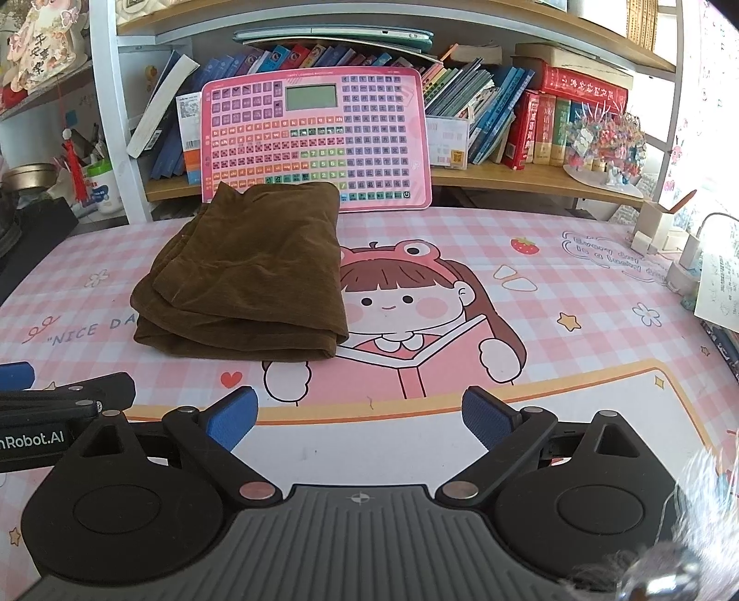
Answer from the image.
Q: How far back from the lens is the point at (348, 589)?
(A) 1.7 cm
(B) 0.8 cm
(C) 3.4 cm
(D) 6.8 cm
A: (C)
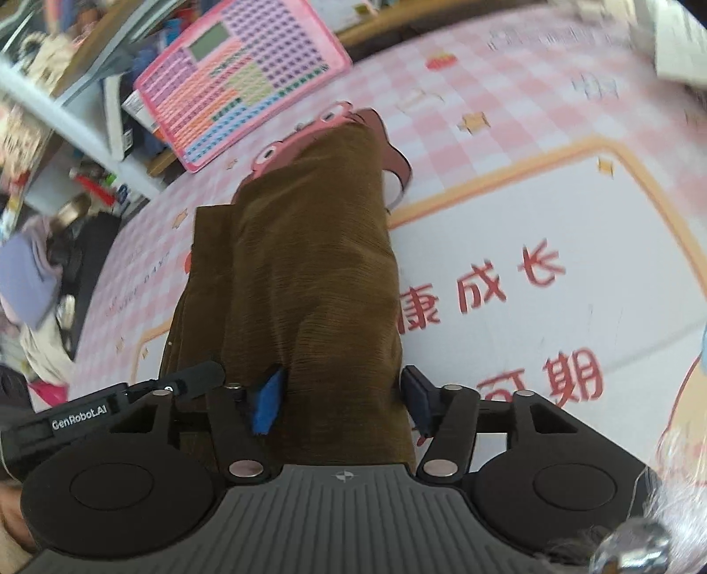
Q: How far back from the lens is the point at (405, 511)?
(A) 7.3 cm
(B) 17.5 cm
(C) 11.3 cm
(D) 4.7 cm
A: (D)
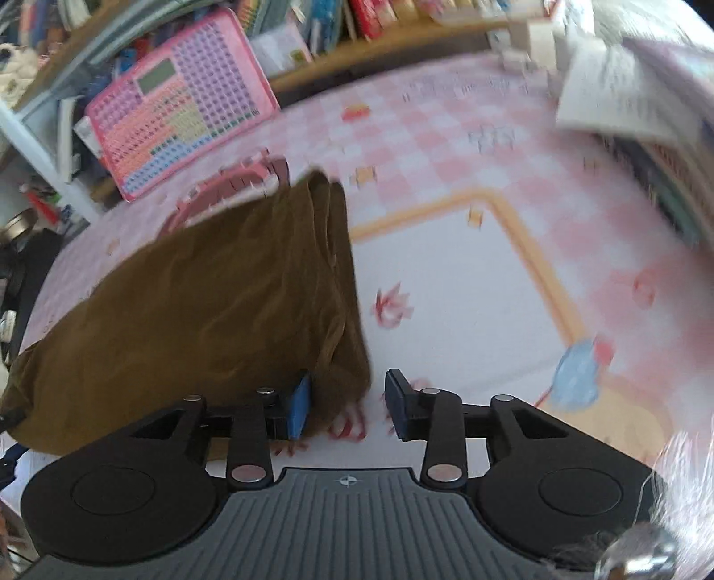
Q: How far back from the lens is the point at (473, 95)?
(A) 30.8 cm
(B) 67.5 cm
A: (A)
